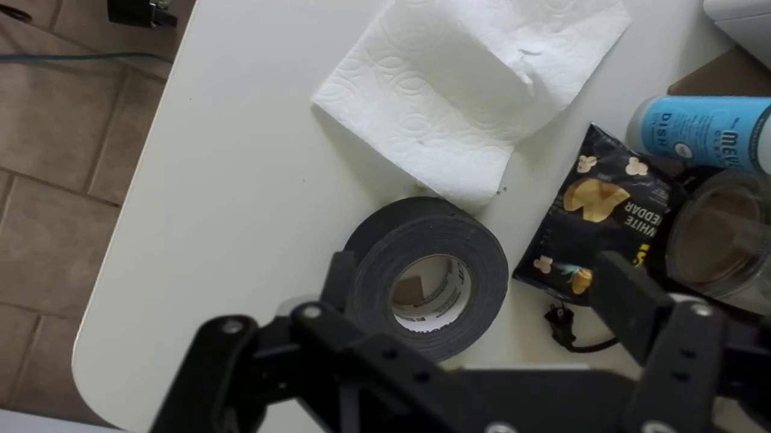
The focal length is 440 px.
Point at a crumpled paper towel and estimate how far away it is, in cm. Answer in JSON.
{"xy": [446, 102], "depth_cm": 39.8}
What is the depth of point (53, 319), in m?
1.091
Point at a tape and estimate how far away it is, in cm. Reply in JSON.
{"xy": [430, 237], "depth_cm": 37.1}
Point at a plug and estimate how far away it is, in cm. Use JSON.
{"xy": [562, 322], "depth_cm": 50.3}
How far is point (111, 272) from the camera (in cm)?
37.0
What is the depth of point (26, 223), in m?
1.011
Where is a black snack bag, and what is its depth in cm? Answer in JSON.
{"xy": [593, 216], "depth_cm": 43.1}
